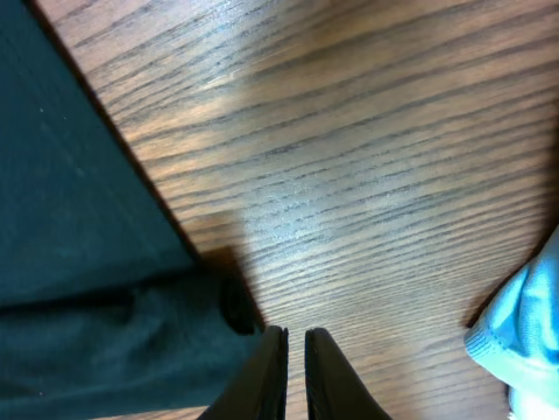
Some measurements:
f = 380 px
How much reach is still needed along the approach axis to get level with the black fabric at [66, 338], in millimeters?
About 76 millimeters.
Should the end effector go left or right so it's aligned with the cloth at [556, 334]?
I'm going with right.
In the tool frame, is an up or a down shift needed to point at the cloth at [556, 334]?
To aim directly at the cloth at [556, 334], the end effector must shift, in its own frame, down.
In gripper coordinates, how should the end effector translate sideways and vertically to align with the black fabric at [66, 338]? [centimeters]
Move 11.8 centimeters to the left and 7.1 centimeters down.
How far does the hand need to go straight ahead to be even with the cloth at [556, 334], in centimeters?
Close to 5.7 centimeters.
